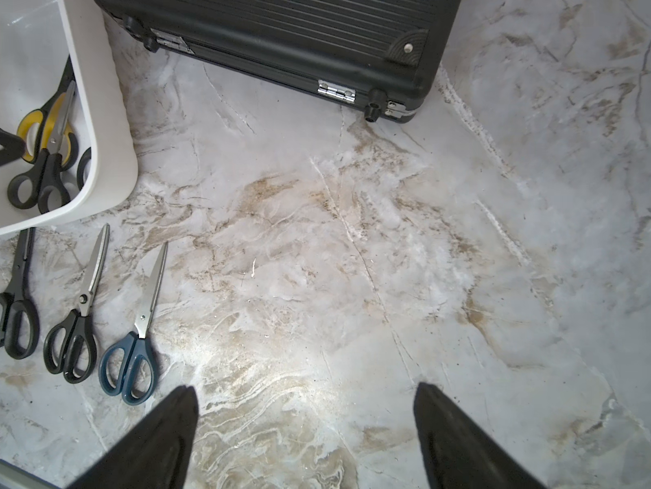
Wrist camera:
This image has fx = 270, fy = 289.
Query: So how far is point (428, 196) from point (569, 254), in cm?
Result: 12.8
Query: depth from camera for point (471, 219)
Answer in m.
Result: 0.261
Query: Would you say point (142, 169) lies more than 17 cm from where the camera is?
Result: Yes.
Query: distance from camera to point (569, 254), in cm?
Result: 25.6
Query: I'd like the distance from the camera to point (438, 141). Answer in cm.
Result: 26.0
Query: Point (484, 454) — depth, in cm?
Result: 6.6
